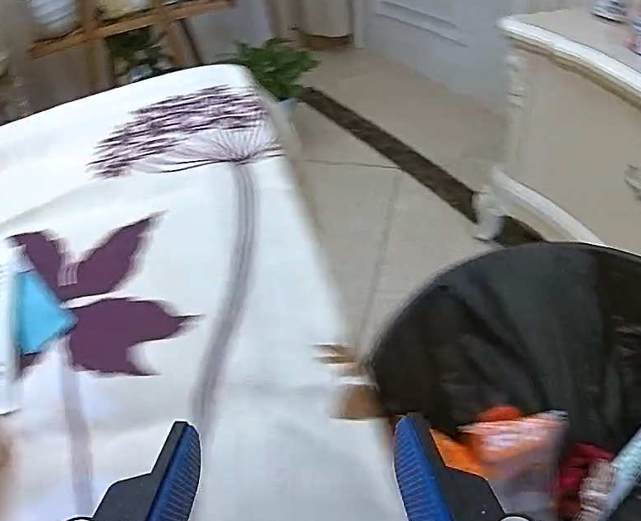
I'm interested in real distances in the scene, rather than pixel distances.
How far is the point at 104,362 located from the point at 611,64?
31.80 inches

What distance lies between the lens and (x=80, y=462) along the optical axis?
15.2 cm

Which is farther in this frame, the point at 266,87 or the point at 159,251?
the point at 266,87

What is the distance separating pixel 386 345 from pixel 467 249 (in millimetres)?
914

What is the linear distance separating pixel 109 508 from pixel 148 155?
0.247m

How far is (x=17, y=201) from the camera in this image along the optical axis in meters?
0.281

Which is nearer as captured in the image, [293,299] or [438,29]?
[293,299]

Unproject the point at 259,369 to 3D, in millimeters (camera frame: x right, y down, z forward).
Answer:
(-21, 38, 174)

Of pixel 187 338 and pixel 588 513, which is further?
pixel 588 513

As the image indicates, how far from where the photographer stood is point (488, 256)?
0.317m

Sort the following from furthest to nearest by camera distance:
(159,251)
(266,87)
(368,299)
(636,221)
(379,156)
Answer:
(379,156), (266,87), (368,299), (636,221), (159,251)

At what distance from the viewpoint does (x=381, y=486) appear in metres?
0.142

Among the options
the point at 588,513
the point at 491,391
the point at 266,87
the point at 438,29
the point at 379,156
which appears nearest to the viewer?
the point at 588,513

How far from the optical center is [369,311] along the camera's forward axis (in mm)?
1030

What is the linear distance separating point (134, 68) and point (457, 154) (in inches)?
37.42

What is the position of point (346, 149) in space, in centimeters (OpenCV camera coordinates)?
(7.7, -32.8, 148.5)

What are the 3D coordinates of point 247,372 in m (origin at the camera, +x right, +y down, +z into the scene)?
(-0.025, 0.039, 0.174)

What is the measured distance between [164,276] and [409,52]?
6.273 ft

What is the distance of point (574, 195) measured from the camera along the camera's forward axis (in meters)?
0.874

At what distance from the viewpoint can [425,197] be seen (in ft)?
4.238

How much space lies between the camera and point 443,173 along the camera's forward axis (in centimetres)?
137.3

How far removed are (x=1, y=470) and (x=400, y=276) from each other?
3.242 ft

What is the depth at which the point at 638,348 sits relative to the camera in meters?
0.317
